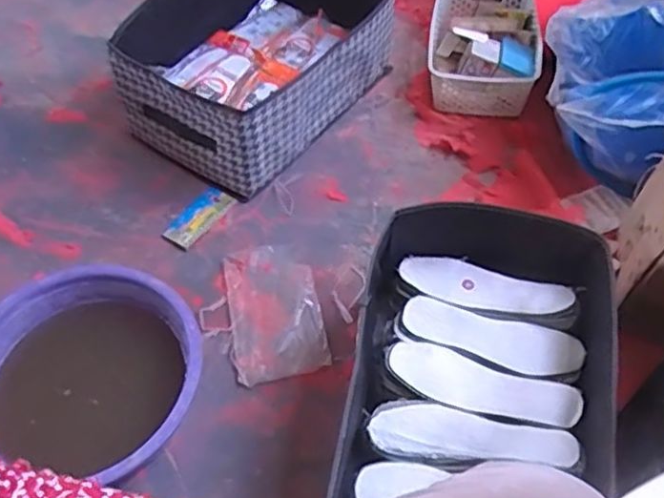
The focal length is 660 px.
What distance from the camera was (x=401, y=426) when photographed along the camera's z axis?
74.1 cm

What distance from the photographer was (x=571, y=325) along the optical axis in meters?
0.846

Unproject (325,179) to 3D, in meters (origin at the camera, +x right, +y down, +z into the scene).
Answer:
(-0.010, -0.114, 1.096)

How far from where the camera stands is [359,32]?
107.7 centimetres

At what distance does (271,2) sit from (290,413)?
0.805 metres

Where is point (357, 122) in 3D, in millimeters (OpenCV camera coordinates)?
(45, -227, 1192)

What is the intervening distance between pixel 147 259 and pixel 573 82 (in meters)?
0.718

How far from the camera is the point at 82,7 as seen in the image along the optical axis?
1.394 m

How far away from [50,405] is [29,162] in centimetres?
52.7

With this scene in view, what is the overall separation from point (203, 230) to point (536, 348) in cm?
53.6

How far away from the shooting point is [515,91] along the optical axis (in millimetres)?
1175

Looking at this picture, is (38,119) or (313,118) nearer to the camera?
(313,118)

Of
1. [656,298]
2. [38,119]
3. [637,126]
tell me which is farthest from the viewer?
[38,119]

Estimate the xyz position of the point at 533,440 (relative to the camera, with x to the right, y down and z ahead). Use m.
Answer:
(0.222, 0.211, 0.728)

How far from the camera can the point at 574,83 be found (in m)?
1.033

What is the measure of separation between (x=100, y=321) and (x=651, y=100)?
32.67 inches

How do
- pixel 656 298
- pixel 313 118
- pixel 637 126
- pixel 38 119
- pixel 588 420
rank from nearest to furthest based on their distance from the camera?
pixel 588 420 < pixel 656 298 < pixel 637 126 < pixel 313 118 < pixel 38 119

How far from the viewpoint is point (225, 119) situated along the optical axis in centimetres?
96.1

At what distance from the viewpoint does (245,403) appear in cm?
88.1

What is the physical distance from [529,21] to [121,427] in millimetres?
1026

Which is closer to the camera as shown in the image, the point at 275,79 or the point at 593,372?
the point at 593,372

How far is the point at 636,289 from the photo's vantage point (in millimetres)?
859

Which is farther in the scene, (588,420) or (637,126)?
(637,126)
